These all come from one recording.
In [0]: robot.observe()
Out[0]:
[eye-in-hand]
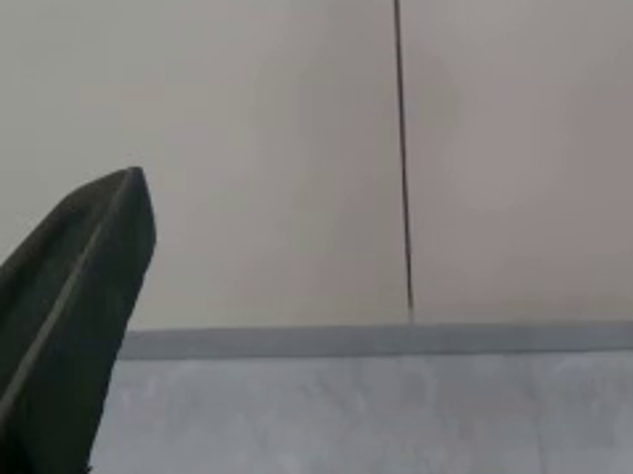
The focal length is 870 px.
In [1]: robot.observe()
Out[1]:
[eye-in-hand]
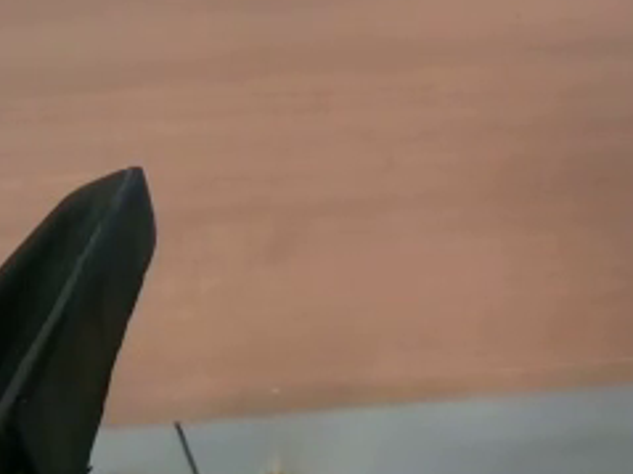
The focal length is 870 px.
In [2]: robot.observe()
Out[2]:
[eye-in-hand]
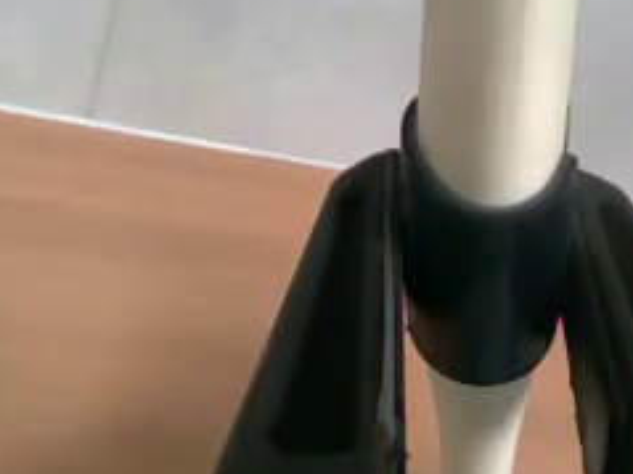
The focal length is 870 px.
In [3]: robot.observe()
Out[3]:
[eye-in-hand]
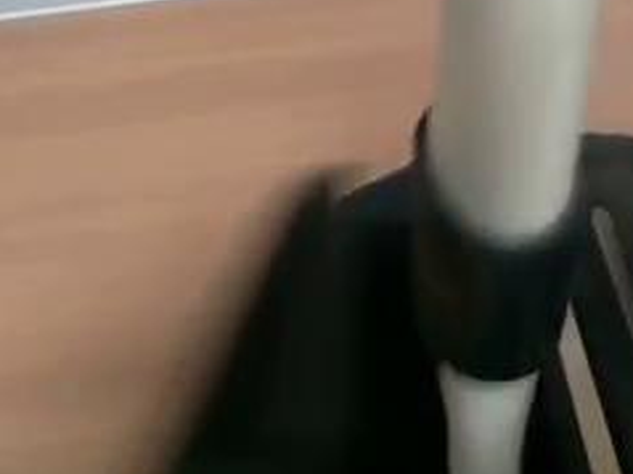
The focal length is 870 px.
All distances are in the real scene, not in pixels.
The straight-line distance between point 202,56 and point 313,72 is 7.9 centimeters.
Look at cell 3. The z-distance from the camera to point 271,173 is 51.2 centimeters.
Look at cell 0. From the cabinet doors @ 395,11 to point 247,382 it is 48.8 centimeters.
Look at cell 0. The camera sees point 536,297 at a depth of 81.6 centimeters.
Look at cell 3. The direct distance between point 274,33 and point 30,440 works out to 30.5 centimeters.
